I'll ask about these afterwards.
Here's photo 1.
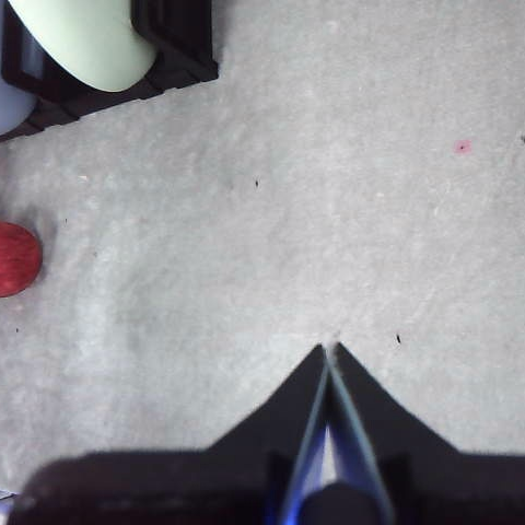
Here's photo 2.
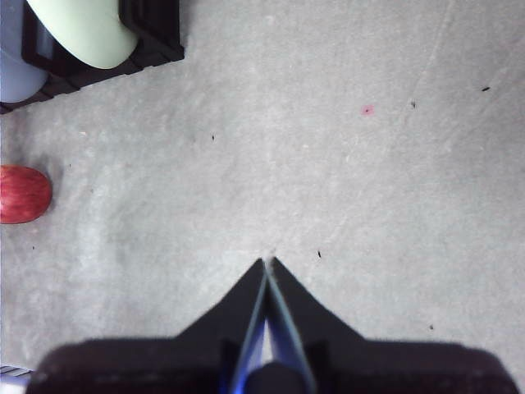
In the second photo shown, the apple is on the left.
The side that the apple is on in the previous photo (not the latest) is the left.
